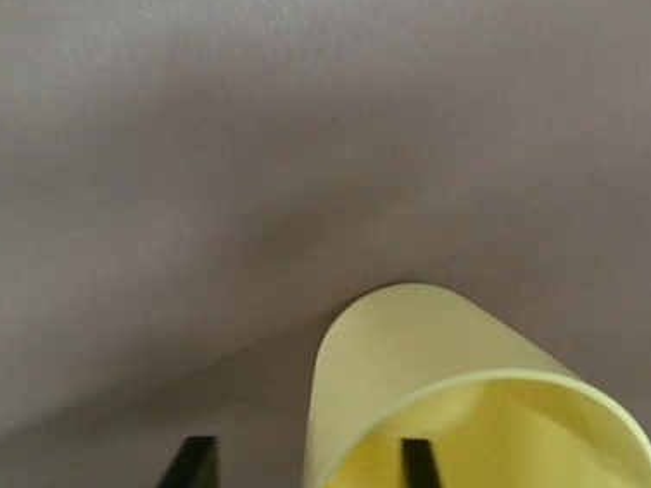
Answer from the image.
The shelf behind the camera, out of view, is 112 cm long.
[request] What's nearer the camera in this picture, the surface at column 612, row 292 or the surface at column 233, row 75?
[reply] the surface at column 233, row 75
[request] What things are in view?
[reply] A yellow cup, two dark gripper tips, and a plain greyish-brown surface.
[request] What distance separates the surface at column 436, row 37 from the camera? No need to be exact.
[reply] 185 millimeters
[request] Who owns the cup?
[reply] Can't tell from the photo.
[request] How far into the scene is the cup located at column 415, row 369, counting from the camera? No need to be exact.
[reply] 147 millimeters
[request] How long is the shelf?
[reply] 112 cm
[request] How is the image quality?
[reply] The image is soft and slightly grainy, with dim lighting.
